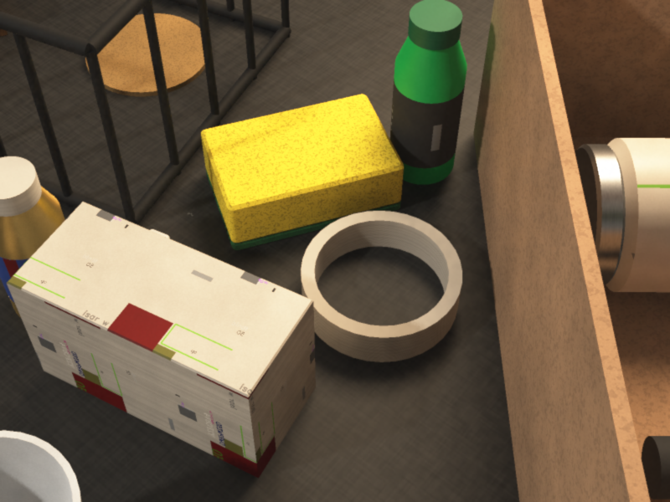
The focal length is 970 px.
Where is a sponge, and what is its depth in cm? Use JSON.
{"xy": [301, 170], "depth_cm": 57.8}
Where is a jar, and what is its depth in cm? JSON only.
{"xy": [629, 211], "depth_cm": 50.7}
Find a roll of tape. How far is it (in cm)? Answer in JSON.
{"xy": [390, 236], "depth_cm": 58.3}
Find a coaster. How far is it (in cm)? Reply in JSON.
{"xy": [135, 59], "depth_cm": 69.6}
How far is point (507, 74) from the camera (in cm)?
52.4
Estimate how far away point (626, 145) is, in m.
0.52
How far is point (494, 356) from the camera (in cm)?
54.1
